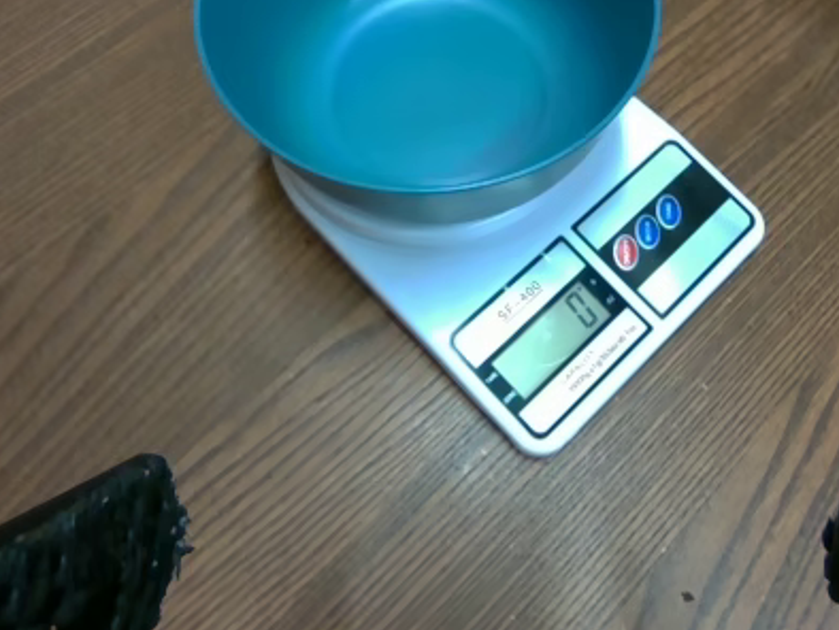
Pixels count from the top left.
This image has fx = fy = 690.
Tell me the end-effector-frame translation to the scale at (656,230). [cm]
right by 6.0cm; down by 5.5cm; forward by 20.9cm
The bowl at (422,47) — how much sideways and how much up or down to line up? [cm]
left by 4.5cm; up by 1.6cm
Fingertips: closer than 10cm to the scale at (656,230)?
no
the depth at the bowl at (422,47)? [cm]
~32.0cm
